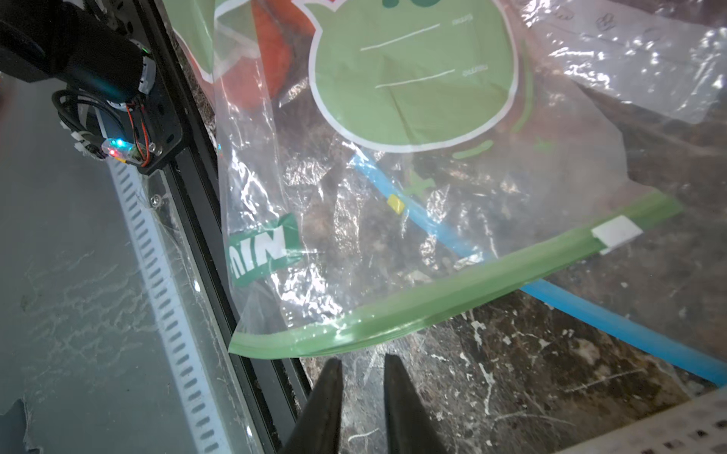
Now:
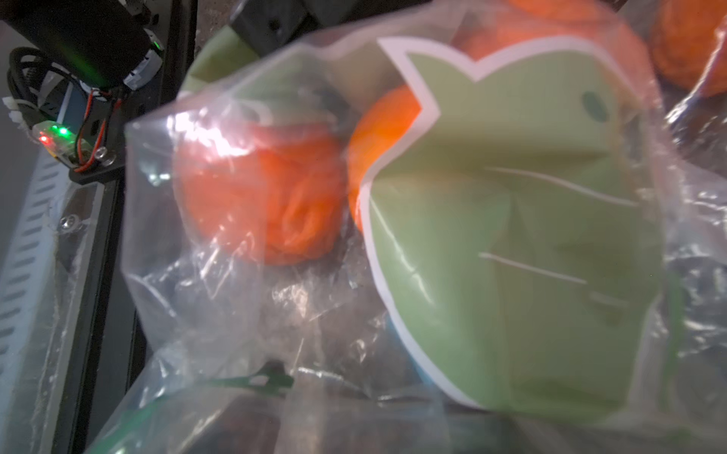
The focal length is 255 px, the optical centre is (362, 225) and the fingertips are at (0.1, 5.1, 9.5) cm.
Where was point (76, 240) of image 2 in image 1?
[166, 209]
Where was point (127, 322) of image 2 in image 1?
[219, 240]
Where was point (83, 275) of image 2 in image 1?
[181, 226]
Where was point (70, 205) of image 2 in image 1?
[149, 191]
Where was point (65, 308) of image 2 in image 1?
[182, 247]
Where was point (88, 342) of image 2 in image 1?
[203, 258]
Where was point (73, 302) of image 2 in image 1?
[184, 242]
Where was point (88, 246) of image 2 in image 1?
[174, 209]
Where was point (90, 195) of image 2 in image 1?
[158, 180]
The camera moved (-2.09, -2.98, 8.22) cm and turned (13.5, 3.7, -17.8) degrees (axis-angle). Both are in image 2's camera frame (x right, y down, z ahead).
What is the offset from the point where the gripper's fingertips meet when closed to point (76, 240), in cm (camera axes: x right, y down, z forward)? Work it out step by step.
Match in image 1: (166, 209)
Lens distortion: small
Corrected for the turn = (166, 209) rotated by (-13.5, -3.7, 17.8) degrees = (148, 205)
Parallax in x = 148 - 76 = 72 px
Pixels from centre = 148 - 362 = -214 px
Depth = (focal length × move right - pixels from centre × move ahead) / parallax = (255 × (-2.09) - (-214) × 8.22) / 72 = (-532.95 - (-1759.08)) / 72 = 1226.13 / 72 = 17.0 cm
Right of the camera ≈ -19.2 cm
Down from the camera ≈ 0.9 cm
Offset = (right, down, depth) - fingertips = (-19.2, 0.9, 17.0) - (0.1, 5.1, 9.5) = (-19.3, -4.2, 7.5) cm
Would closing now pinch that exact spot? no
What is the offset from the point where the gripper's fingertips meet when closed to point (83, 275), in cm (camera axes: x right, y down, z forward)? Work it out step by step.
Match in image 1: (181, 226)
Lens distortion: small
Corrected for the turn = (181, 226) rotated by (-13.5, -3.7, 17.8) degrees = (154, 226)
Parallax in x = 154 - 83 = 71 px
Pixels from centre = 154 - 362 = -208 px
Depth = (focal length × move right - pixels from centre × move ahead) / parallax = (255 × (-2.09) - (-208) × 8.22) / 71 = (-532.95 - (-1709.76)) / 71 = 1176.81 / 71 = 16.6 cm
Right of the camera ≈ -18.3 cm
Down from the camera ≈ 3.1 cm
Offset = (right, down, depth) - fingertips = (-18.3, 3.1, 16.6) - (0.1, 5.1, 9.5) = (-18.4, -2.0, 7.1) cm
Would closing now pinch that exact spot? no
